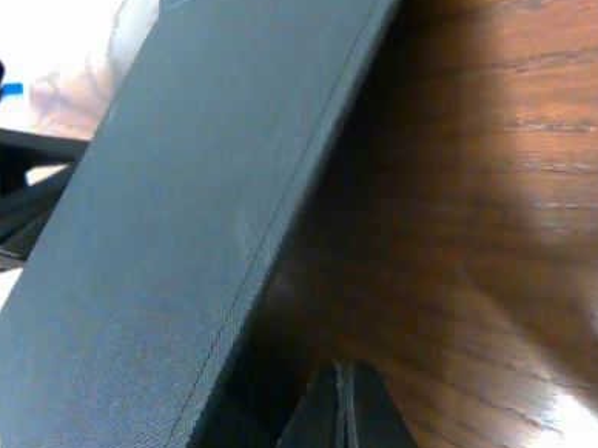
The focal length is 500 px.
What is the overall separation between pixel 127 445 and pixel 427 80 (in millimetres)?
101

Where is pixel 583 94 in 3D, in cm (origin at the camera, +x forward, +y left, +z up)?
(8.2, -4.9, 2.2)

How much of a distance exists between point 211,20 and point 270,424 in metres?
0.151

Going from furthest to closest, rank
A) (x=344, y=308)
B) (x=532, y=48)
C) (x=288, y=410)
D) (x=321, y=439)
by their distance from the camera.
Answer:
1. (x=288, y=410)
2. (x=344, y=308)
3. (x=532, y=48)
4. (x=321, y=439)

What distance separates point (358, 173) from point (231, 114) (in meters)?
0.037

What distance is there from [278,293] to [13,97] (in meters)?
1.102

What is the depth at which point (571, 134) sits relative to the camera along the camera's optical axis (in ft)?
0.277

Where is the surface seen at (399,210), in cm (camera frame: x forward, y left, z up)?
(12.3, -2.5, 0.3)

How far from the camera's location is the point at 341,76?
0.102m

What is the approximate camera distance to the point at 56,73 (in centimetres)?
59.4

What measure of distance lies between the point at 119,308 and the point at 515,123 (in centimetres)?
11.0

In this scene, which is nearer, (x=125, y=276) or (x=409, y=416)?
(x=409, y=416)

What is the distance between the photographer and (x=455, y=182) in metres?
0.108

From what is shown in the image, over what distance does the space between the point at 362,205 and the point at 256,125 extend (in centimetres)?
3.6

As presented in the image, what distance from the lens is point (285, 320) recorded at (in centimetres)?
17.4

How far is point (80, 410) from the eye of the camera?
0.130 meters

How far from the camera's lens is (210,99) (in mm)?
153

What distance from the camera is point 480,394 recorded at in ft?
0.344

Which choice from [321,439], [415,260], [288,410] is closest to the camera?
[321,439]

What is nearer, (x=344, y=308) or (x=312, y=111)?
(x=312, y=111)

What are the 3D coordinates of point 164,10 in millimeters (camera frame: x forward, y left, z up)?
(255, 67, 108)

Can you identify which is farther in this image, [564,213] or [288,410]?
[288,410]

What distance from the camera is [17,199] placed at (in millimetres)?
276
